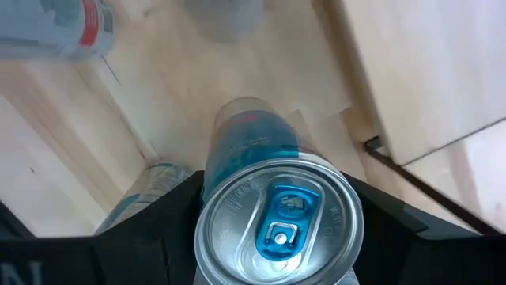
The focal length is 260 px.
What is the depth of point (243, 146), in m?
0.083
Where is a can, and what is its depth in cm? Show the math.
Pixel: (280, 229)
Edge pixels: (202, 191), (354, 191)
Apparent size = 354 - 202 = 152 px
Real size ≈ 4.4 cm
Distance = focal length × real size / apparent size = 260 × 4.4 / 152 = 7.5 cm
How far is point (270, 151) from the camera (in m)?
0.073
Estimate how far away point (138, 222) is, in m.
0.064
